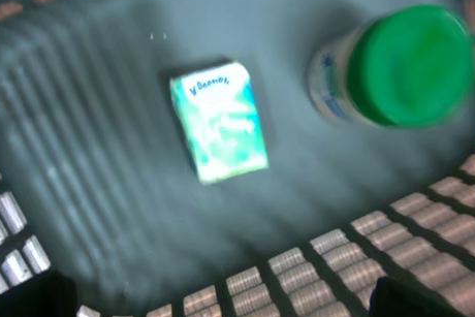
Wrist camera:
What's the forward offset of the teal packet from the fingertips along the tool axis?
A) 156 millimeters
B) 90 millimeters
A
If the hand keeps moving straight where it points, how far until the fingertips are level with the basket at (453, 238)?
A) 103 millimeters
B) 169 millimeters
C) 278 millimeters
A
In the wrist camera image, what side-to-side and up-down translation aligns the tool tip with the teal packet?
left 6 millimeters, up 17 millimeters
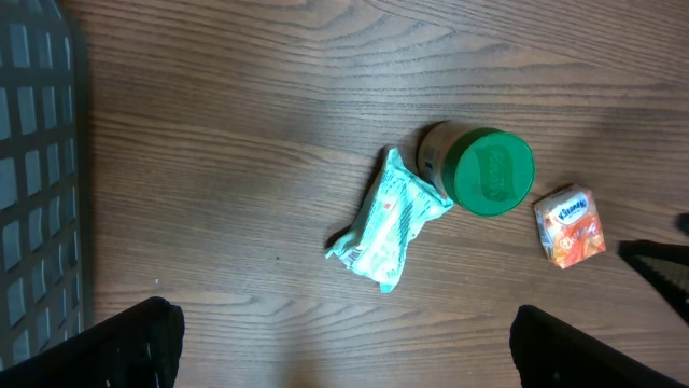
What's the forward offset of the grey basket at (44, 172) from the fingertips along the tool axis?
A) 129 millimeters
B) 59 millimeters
A
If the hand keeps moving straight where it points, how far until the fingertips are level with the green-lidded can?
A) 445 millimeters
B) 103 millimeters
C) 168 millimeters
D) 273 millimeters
C
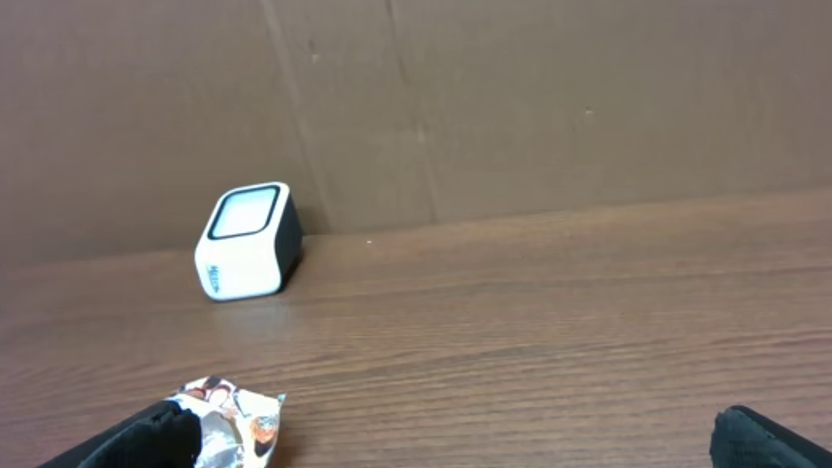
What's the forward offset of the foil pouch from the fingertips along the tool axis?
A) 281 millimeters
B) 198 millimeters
B
